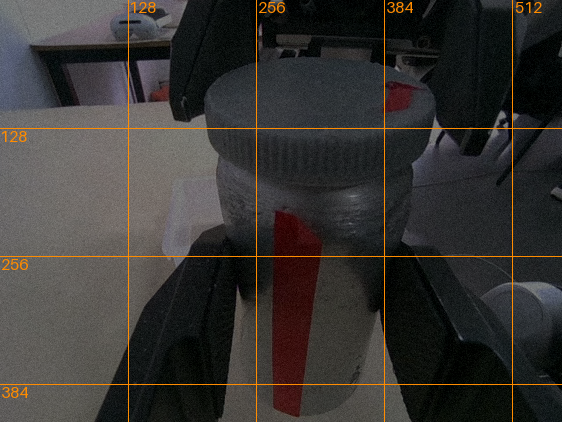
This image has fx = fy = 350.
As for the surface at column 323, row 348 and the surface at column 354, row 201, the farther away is the surface at column 323, row 348.
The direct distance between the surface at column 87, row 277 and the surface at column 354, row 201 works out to 0.300 m.
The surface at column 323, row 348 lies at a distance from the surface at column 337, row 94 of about 0.060 m.
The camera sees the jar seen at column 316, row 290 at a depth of 0.075 m.
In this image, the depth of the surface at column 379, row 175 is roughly 0.061 m.
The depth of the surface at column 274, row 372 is 0.094 m.
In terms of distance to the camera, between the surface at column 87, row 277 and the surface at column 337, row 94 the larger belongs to the surface at column 87, row 277.
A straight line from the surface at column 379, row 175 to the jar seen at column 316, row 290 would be 0.029 m long.
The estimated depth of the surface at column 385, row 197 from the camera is 0.067 m.
